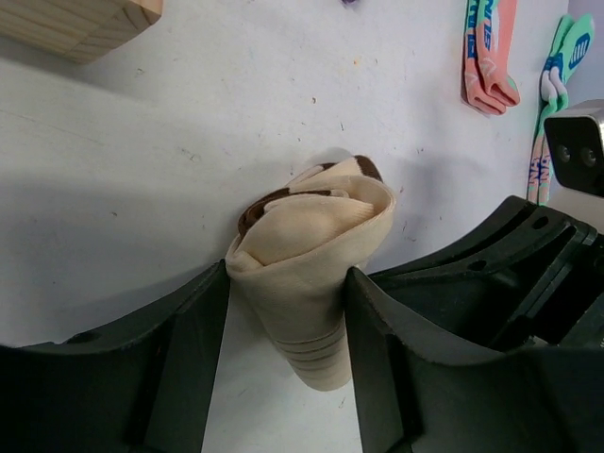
Query: Range to the beige ribbed roll in centimetres? Roughly is fine. Spell it out.
Result: thirteen centimetres
Query: How far do I need to slide sideways to line up with the beige ribbed roll in centimetres? Roughly is fine. Spell it out.
Result: one centimetre right
